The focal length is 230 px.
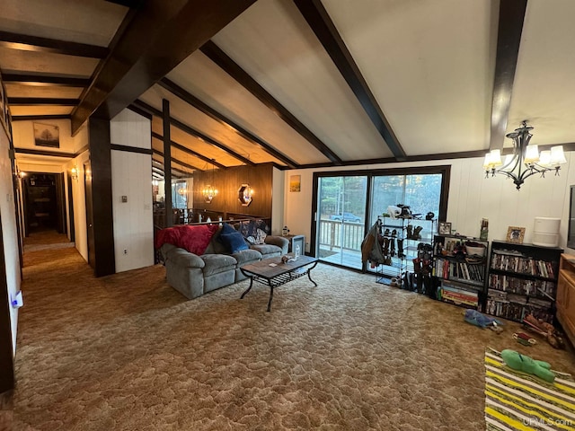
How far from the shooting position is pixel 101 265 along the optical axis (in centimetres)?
420

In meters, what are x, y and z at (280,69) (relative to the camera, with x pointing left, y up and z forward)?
(0.08, 1.84, 2.94)

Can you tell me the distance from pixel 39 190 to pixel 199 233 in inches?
335

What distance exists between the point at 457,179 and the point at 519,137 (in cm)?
111

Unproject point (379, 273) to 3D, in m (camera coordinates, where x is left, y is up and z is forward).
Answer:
(-1.87, -1.18, 4.75)

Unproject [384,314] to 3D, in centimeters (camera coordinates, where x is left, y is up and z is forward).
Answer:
(-133, -135, 318)

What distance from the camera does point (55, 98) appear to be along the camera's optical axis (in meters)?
4.18

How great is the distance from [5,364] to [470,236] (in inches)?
219

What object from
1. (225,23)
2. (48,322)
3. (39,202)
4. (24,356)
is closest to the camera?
(225,23)

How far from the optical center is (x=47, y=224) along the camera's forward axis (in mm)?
8703

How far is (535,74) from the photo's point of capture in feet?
7.27

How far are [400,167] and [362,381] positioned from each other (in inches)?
145

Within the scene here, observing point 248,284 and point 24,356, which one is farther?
point 248,284

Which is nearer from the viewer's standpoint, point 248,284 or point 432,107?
point 432,107

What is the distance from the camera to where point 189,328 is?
2.72 m

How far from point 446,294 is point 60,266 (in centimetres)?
712

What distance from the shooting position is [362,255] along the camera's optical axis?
4613mm

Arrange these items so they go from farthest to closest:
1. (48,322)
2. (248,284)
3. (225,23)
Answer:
(248,284) → (48,322) → (225,23)

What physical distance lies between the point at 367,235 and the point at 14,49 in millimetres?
5538

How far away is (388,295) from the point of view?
12.5 feet

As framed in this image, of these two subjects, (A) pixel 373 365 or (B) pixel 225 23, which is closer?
(B) pixel 225 23

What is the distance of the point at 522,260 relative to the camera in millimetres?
3139

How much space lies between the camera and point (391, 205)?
4.77 meters
